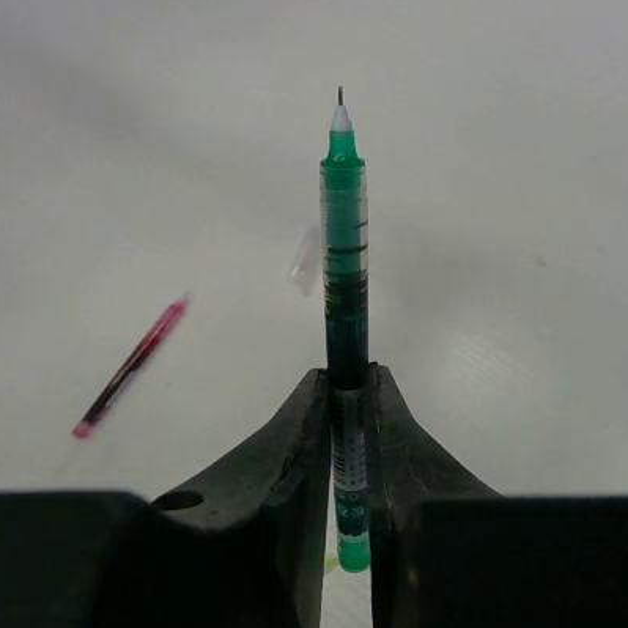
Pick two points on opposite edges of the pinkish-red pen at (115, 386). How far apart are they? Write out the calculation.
Real span ~ 12.2 cm
Endpoints: (76, 436), (188, 295)
Span in pixels = sqrt((188 - 76)**2 + (436 - 295)**2) = 180 px
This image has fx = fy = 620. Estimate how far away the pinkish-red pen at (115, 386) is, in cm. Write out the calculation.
Depth = focal length * real span / span in pixels = 620 * 12.2 / 180 = 42.0 cm
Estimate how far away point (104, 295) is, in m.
0.44
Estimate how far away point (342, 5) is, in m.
0.44
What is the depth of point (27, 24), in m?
0.56
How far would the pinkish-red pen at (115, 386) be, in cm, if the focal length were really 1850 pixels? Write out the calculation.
Depth = focal length * real span / span in pixels = 1850 * 12.2 / 180 = 125.4 cm
